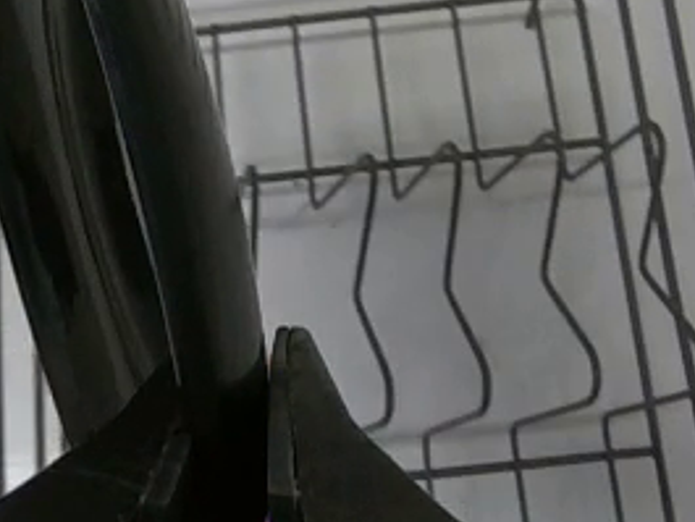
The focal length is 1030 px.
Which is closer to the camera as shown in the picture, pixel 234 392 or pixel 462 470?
pixel 234 392

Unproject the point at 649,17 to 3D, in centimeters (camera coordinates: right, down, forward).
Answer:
(11.7, -9.6, 40.6)

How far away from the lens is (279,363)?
0.125 meters

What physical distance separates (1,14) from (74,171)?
0.032 m

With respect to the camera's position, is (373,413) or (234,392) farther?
(373,413)

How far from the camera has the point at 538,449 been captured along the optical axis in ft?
1.210

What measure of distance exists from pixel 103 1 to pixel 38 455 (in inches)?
11.65

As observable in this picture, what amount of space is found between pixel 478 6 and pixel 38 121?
0.263 metres

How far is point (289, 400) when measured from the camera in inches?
4.38

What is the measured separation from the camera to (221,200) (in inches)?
4.37

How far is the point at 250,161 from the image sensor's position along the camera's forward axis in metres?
0.394

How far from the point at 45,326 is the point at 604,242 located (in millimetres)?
238

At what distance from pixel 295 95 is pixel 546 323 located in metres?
0.129

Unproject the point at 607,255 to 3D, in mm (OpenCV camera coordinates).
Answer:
(95, -2, 384)

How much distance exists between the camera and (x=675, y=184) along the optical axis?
15.37 inches

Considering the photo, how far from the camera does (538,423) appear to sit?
37.1 cm

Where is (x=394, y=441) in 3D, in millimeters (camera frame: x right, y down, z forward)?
(16, 64, 371)

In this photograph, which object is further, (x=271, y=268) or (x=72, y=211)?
(x=271, y=268)

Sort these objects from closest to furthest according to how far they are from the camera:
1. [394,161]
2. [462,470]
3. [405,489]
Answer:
[405,489] < [462,470] < [394,161]

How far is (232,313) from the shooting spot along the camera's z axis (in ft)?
0.359

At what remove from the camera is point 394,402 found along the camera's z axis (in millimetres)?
372

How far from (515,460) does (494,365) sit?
0.111 ft

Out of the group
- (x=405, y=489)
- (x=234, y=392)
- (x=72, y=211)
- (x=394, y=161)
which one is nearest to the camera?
(x=405, y=489)
